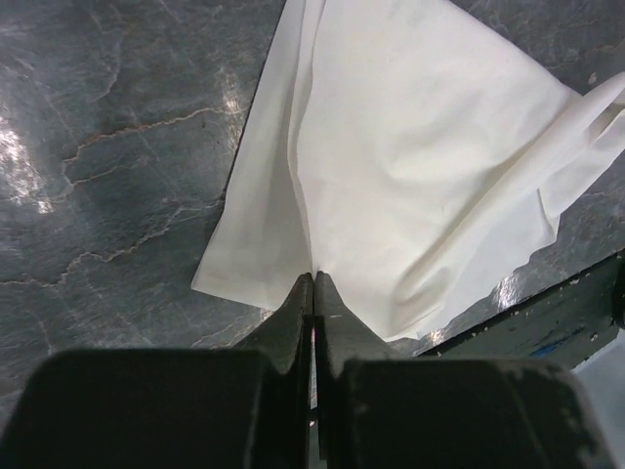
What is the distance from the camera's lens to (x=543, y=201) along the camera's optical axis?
0.24 m

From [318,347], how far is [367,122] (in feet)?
0.34

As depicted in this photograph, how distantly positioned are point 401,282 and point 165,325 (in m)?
0.11

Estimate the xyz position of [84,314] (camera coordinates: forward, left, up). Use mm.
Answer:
(130, 80, -27)

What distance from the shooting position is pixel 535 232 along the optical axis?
0.823 feet

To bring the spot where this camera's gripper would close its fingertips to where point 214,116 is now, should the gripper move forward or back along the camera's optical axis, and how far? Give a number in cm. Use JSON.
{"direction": "back", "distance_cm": 2.1}

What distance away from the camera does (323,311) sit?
0.10 m

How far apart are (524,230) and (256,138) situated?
0.627 feet

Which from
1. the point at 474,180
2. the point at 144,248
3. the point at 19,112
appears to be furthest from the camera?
the point at 474,180

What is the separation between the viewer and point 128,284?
0.13 m

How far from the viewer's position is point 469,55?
0.542 ft

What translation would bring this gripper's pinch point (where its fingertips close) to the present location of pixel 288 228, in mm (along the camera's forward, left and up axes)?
(7, 10, 22)

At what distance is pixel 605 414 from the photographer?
47.4 cm

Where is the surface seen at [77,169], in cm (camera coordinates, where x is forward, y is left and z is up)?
(11.4, 7.3, 2.0)

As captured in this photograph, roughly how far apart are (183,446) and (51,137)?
11.2cm

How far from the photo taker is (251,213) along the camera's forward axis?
146 mm

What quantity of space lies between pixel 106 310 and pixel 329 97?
0.366 ft

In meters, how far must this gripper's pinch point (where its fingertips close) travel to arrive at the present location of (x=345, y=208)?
0.04

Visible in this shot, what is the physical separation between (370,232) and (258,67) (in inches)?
3.31

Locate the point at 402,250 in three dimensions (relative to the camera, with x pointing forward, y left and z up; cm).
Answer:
(18.8, -4.2, -0.7)

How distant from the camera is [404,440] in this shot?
0.03 m

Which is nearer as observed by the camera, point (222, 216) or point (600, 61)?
point (222, 216)

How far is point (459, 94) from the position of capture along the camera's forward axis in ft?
0.56

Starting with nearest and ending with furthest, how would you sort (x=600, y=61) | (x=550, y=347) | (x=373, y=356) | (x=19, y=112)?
(x=373, y=356), (x=19, y=112), (x=600, y=61), (x=550, y=347)

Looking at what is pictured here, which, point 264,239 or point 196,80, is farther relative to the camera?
point 264,239

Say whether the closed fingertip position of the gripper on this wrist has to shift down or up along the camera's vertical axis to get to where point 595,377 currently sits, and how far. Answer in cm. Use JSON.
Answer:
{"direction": "down", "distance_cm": 13.6}

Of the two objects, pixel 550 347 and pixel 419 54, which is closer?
pixel 419 54
